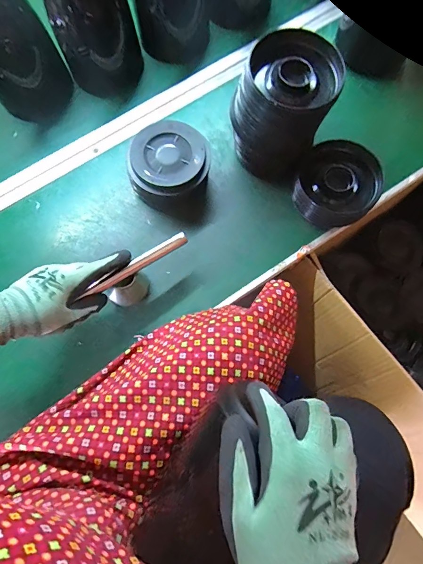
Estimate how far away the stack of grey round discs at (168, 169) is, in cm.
54.1
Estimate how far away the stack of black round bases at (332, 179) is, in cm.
53.5
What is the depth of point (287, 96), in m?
0.45
